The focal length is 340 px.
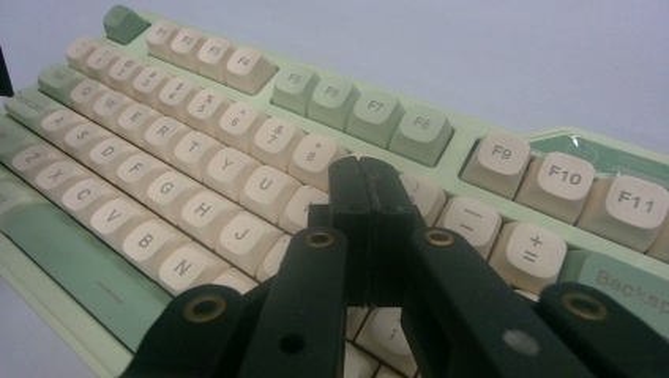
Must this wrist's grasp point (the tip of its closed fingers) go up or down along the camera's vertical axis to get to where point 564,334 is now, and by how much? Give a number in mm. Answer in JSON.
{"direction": "down", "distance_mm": 16}

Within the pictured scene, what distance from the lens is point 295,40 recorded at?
0.739ft

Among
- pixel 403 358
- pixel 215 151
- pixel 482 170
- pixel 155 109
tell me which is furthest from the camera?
pixel 155 109

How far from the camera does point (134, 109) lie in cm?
15.2

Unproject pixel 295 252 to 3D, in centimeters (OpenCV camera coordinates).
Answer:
(-0.7, 1.3, 6.8)

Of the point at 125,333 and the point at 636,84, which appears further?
the point at 636,84

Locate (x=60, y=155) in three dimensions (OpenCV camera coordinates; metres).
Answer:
(-0.118, -0.015, 0.147)

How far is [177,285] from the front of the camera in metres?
0.105

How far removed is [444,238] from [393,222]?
0.036ft

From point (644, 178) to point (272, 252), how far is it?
4.72 inches

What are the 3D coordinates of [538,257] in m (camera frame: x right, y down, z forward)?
(0.057, 0.019, 0.094)

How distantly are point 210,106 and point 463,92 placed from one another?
0.128 m

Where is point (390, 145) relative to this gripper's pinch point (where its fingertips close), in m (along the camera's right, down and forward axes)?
(0.012, -0.022, 0.014)

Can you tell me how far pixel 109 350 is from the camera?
0.104m

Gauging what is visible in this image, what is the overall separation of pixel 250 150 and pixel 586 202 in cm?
11.5

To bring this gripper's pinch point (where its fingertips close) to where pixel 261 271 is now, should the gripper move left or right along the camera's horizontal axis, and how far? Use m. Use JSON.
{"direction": "left", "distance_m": 0.031}

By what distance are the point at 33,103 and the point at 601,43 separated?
30.0 centimetres

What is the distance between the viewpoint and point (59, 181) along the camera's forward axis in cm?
13.4

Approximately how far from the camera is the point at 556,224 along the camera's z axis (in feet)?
0.341

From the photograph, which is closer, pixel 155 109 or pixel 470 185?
pixel 470 185

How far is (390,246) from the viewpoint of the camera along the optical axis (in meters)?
0.077

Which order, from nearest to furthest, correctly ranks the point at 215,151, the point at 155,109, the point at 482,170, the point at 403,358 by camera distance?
the point at 403,358 < the point at 482,170 < the point at 215,151 < the point at 155,109

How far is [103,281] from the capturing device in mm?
110

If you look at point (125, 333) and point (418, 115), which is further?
point (418, 115)

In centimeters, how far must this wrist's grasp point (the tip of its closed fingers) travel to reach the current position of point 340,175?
2.4

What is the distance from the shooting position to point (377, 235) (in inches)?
3.01

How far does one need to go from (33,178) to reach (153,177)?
5.4cm
